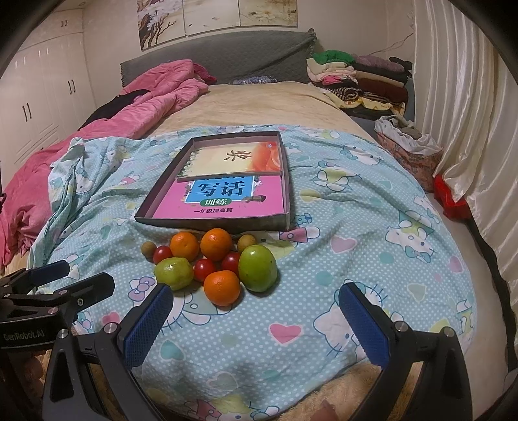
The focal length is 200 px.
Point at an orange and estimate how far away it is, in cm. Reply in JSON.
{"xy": [222, 287], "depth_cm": 20.1}
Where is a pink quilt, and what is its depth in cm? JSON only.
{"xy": [175, 84], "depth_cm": 117.3}
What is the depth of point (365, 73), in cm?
108.5
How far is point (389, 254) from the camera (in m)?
0.23
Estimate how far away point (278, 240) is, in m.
0.25
